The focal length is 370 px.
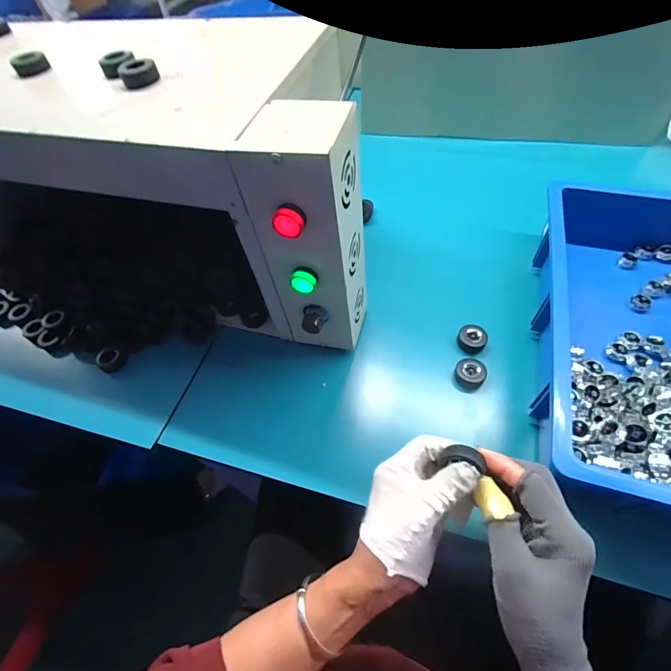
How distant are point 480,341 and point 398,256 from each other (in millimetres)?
290

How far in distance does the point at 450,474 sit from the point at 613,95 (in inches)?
27.83

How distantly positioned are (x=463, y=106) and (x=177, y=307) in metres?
0.633

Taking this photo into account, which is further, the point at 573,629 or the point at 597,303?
the point at 597,303

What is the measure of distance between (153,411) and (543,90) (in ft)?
2.694

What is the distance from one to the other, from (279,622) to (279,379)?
281 mm

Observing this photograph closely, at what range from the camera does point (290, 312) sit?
458mm

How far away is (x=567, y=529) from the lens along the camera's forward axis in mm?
270

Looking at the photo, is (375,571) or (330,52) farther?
(330,52)

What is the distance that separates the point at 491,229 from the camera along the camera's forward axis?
0.729 m

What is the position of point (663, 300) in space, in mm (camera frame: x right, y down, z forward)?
(453, -48, 509)

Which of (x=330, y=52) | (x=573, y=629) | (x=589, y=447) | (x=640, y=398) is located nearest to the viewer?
(x=573, y=629)

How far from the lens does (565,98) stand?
25.43 inches

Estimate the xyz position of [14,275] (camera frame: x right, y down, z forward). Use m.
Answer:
(-0.547, -0.103, 0.628)

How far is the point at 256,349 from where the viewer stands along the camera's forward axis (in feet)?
1.725

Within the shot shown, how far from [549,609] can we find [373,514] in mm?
137

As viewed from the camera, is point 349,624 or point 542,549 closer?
point 542,549

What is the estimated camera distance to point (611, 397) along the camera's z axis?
41.0 cm

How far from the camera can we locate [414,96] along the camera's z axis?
0.699m

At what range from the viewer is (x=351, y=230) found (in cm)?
38.2

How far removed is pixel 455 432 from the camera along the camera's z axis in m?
0.435

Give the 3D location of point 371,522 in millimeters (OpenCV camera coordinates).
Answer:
(31, 161, 318)

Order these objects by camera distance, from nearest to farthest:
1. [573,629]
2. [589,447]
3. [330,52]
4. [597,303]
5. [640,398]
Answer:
[573,629], [589,447], [640,398], [330,52], [597,303]
